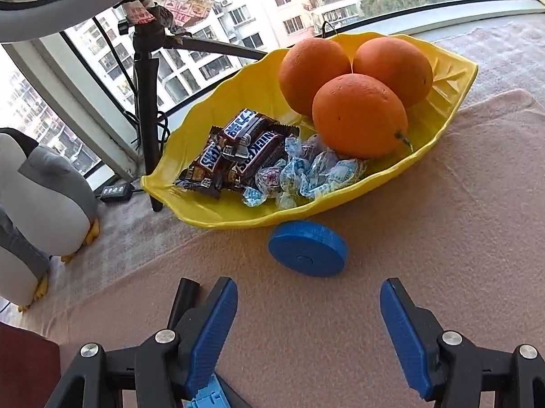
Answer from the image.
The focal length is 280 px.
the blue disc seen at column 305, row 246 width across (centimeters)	4.6
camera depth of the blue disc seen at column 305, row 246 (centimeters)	15.8
